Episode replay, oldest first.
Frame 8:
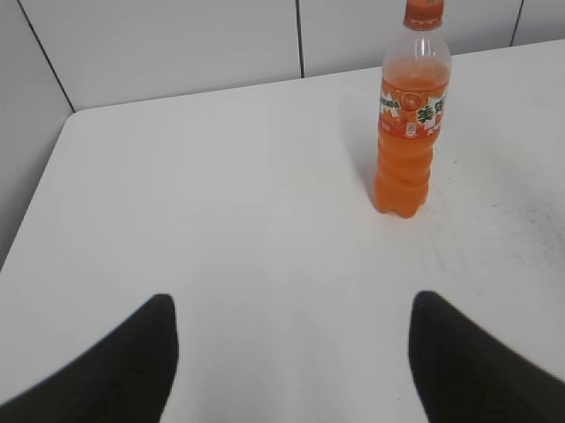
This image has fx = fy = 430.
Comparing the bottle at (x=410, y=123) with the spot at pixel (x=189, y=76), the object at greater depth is the spot at pixel (x=189, y=76).
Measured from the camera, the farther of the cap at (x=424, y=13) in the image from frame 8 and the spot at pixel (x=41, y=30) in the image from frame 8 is the spot at pixel (x=41, y=30) in the image from frame 8.
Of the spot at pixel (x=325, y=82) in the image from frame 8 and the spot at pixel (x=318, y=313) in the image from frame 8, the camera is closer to the spot at pixel (x=318, y=313) in the image from frame 8.
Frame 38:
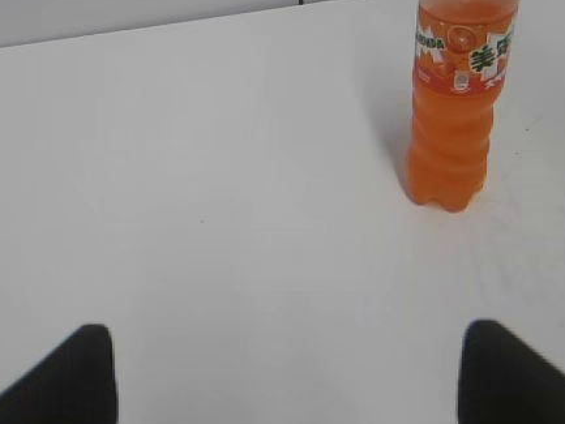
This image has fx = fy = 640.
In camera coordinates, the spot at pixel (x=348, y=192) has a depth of 53cm.
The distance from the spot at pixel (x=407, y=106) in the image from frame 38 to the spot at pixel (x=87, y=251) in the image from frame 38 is 32cm.
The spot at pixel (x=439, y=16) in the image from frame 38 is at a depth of 39cm.
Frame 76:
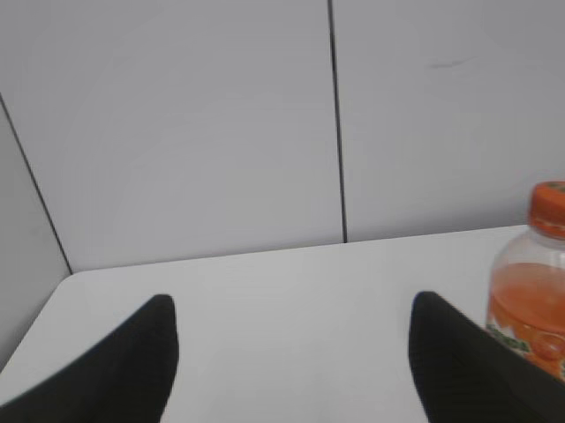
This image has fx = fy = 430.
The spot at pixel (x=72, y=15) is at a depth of 49cm.
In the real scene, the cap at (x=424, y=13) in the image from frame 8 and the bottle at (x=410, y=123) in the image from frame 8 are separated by 10cm, point to point.
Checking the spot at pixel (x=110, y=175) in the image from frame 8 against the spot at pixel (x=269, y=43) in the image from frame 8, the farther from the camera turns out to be the spot at pixel (x=269, y=43) in the image from frame 8.
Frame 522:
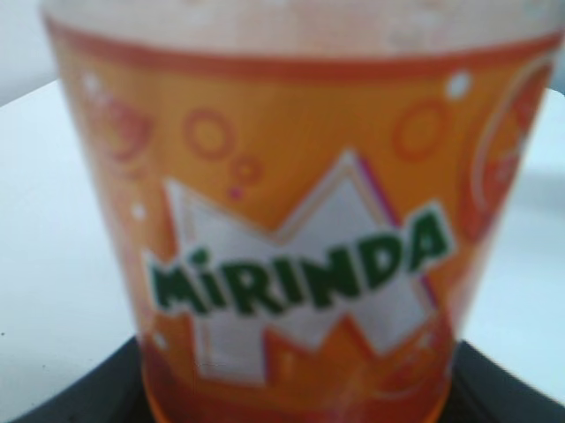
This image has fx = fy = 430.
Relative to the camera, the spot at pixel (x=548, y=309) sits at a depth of 23cm.
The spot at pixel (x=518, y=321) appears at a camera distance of 23cm.
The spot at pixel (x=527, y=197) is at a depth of 31cm.
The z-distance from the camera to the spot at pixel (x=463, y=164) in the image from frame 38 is 48cm.
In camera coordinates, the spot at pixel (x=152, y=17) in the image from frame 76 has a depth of 49cm.
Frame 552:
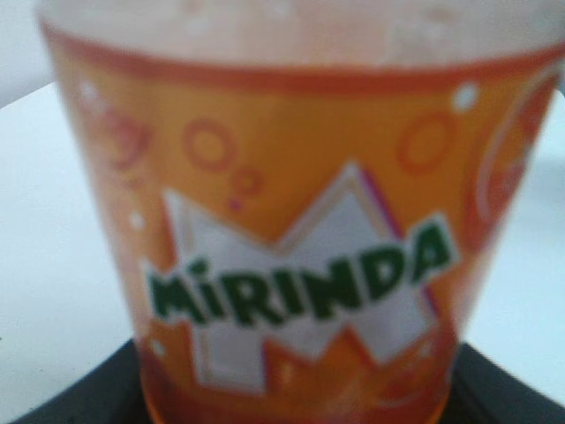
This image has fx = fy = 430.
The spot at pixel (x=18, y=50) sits 41cm from the camera.
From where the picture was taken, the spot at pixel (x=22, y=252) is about 27cm away.
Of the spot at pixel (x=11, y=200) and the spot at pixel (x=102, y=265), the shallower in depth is the spot at pixel (x=102, y=265).
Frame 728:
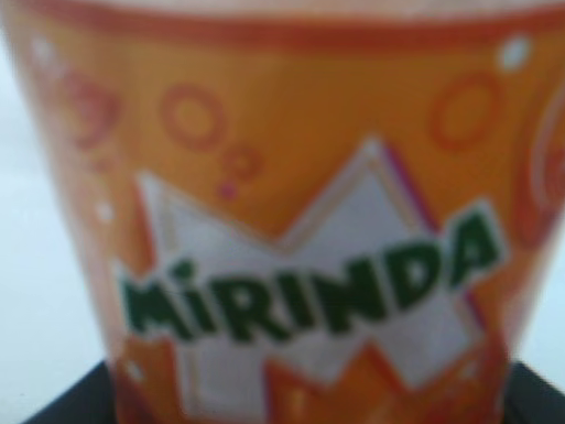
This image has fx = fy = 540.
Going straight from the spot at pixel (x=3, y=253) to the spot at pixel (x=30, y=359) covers 7cm.
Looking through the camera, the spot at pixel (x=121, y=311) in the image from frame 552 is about 24cm away.
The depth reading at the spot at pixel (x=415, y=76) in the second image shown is 45cm.
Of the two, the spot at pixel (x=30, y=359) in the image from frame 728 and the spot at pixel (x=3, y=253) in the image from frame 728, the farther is the spot at pixel (x=3, y=253) in the image from frame 728.
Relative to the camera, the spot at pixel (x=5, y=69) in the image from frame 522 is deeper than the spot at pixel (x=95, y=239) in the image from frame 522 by 13cm.
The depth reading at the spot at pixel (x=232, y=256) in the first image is 49cm.
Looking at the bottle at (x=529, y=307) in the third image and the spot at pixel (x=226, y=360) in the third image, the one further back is the spot at pixel (x=226, y=360) in the third image.
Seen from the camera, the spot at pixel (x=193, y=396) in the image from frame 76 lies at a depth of 42cm.
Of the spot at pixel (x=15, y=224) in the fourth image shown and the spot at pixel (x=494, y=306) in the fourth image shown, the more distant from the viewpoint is the spot at pixel (x=15, y=224) in the fourth image shown.
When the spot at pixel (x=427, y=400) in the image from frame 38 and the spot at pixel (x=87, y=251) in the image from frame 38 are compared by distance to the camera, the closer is the spot at pixel (x=427, y=400) in the image from frame 38.
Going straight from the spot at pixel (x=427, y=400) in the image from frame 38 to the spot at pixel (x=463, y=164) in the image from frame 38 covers 17cm.
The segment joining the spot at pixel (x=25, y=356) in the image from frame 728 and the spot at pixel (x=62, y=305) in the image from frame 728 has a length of 3cm.
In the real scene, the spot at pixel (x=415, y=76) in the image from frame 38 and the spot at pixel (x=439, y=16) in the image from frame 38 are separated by 6cm, point to point.
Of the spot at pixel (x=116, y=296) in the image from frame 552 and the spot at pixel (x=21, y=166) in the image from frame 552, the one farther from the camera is the spot at pixel (x=21, y=166) in the image from frame 552.
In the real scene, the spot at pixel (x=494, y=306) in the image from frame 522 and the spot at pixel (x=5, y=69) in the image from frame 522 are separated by 45cm, point to point.
